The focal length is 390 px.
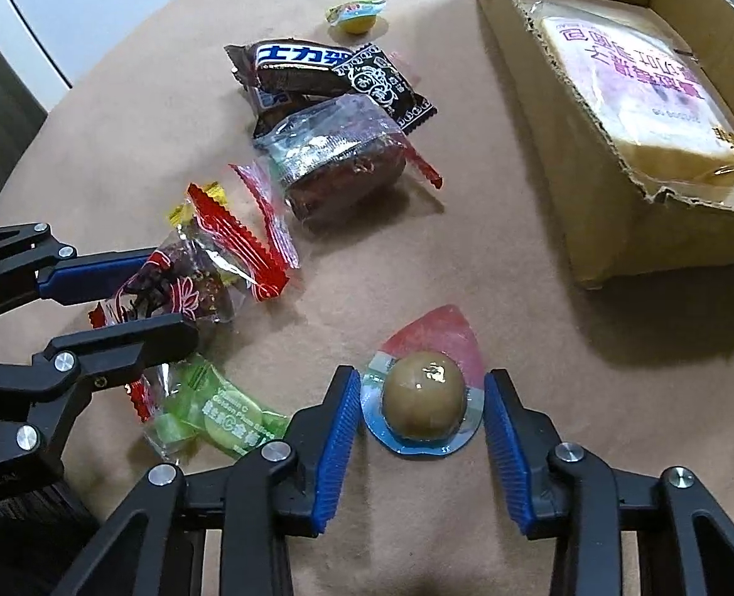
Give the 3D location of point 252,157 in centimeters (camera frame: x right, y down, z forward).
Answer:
(-6.0, -6.9, 18.1)

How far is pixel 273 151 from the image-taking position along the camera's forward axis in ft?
0.441

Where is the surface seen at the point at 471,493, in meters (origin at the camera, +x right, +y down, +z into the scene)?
(0.032, 0.065, 0.112)

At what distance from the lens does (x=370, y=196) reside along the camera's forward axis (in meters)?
0.159

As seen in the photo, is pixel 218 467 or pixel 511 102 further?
pixel 511 102

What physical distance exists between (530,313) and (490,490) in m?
0.064

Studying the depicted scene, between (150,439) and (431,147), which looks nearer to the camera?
(150,439)

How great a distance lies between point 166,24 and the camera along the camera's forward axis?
29.1cm

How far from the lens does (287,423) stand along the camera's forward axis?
0.131 meters

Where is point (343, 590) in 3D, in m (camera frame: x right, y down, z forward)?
(-0.012, 0.101, 0.106)

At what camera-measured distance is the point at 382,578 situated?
106 mm

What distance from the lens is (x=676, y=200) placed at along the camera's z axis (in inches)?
2.67

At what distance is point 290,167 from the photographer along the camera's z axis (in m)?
0.131

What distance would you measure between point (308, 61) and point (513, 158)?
106 millimetres

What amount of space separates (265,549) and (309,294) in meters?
0.103

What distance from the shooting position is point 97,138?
0.743 ft

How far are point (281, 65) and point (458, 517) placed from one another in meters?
0.193

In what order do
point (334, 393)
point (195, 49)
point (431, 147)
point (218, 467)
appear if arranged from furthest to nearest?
1. point (195, 49)
2. point (431, 147)
3. point (218, 467)
4. point (334, 393)

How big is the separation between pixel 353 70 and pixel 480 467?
0.176 m

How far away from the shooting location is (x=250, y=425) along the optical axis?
12.8cm

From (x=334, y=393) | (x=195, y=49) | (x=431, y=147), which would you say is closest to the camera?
(x=334, y=393)

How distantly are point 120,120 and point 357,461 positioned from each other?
28.2 centimetres
